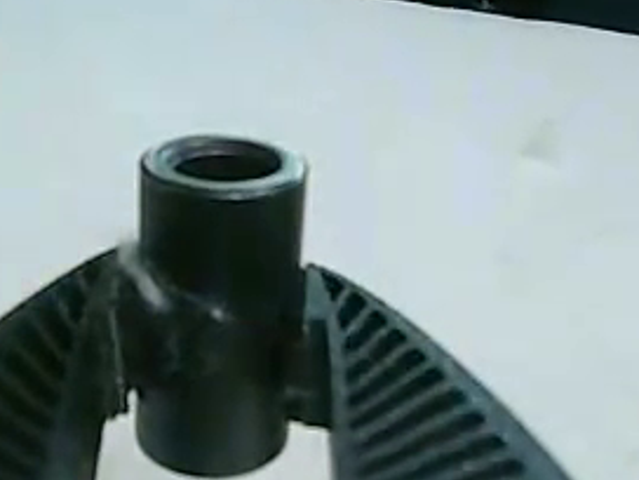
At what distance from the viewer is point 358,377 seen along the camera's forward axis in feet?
0.381

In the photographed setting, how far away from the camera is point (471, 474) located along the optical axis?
0.332 feet

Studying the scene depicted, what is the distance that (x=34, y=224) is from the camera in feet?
1.179

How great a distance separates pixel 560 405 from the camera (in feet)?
0.927

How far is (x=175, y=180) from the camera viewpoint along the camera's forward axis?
0.413 ft

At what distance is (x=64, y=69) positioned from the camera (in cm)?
44.8

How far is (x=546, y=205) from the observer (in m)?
0.349

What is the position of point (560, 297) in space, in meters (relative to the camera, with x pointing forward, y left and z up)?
(0.314, -0.069, -0.016)

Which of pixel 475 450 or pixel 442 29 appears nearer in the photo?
pixel 475 450

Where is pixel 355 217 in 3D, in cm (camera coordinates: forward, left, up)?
(35.0, -1.2, 0.7)

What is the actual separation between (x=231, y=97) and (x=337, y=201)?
8.5cm

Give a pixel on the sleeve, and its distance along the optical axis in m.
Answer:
(222, 281), 0.128 m

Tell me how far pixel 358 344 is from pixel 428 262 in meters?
0.209

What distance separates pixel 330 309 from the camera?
0.130 metres

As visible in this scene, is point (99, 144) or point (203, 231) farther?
point (99, 144)

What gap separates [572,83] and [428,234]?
11.0 cm

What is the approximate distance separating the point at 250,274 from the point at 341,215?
0.737ft

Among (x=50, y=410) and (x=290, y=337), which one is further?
(x=290, y=337)
